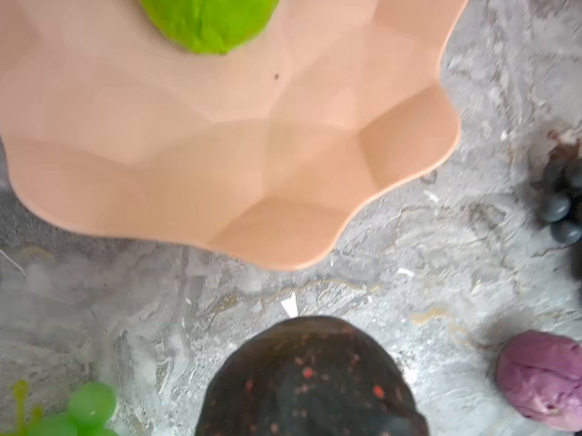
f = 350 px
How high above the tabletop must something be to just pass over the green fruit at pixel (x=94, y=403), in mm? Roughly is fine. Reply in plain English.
It reaches 43 mm.
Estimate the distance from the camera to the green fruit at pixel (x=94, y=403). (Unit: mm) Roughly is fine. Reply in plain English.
Estimated at 154 mm.
